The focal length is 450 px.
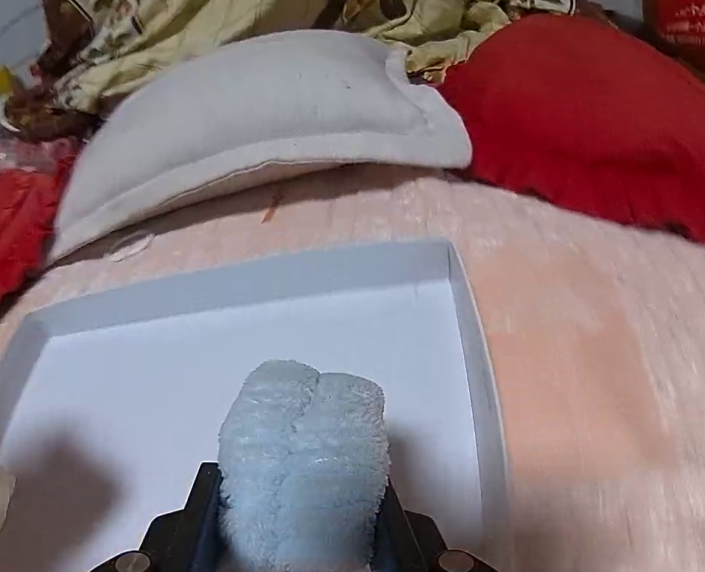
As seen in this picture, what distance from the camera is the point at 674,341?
225mm

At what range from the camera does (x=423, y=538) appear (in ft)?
0.27

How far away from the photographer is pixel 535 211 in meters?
0.33

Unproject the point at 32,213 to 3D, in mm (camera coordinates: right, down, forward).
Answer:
(-324, -89, 383)

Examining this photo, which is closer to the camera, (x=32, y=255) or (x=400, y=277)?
(x=400, y=277)

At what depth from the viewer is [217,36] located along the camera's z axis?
0.70 metres

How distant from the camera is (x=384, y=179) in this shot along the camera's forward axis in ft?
1.25

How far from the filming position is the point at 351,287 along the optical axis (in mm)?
292

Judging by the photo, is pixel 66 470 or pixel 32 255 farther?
pixel 32 255

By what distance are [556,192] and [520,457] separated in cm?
21.9

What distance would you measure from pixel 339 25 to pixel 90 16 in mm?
534

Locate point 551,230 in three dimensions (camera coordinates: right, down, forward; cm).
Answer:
(14.5, -4.4, 30.9)

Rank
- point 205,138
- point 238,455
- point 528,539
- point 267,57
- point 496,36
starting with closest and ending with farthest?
point 238,455 → point 528,539 → point 205,138 → point 267,57 → point 496,36

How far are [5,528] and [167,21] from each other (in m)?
0.88

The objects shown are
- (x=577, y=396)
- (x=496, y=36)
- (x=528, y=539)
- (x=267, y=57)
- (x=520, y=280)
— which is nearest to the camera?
(x=528, y=539)

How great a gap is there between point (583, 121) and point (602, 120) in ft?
0.06

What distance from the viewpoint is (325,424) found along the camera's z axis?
105 millimetres

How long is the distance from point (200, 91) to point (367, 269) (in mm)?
243

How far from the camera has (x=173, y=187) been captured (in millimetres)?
361

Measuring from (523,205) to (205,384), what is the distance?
26.4 centimetres

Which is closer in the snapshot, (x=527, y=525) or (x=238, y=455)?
(x=238, y=455)

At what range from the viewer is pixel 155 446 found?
0.23 m

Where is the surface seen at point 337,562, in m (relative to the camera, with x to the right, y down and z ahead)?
(-0.002, 0.058, 0.084)
